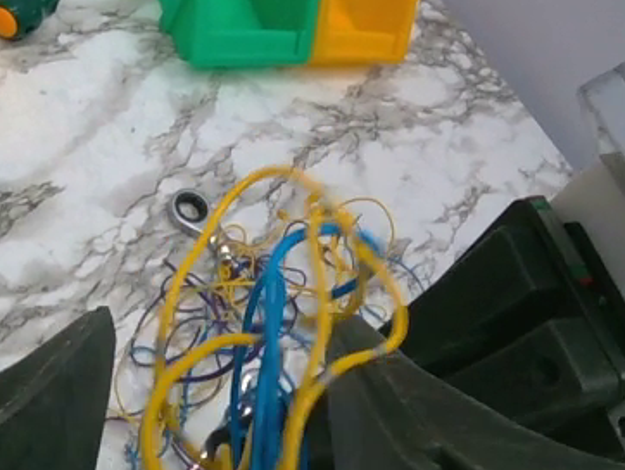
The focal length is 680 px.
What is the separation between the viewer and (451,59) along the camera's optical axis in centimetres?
78.4

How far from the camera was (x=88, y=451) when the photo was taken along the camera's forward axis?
11.2cm

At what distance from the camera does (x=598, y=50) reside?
76.7cm

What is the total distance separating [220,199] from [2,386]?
438 millimetres

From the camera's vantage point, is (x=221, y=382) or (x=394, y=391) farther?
(x=221, y=382)

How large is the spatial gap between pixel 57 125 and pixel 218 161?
0.128m

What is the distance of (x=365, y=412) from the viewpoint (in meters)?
0.100

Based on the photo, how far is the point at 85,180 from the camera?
0.474m

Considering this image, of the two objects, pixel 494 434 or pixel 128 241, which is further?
pixel 128 241

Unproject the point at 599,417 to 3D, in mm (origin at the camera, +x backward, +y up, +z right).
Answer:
(-183, -48, 75)

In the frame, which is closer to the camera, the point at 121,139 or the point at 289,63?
the point at 121,139

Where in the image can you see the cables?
(275, 315)

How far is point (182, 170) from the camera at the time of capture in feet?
1.714

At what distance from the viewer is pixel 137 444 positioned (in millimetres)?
409

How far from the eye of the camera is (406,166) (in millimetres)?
661

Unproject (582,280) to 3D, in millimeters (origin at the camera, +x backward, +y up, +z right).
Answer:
(-188, -12, 72)

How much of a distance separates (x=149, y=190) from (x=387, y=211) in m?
0.225

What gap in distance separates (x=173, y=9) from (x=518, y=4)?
43.6 cm
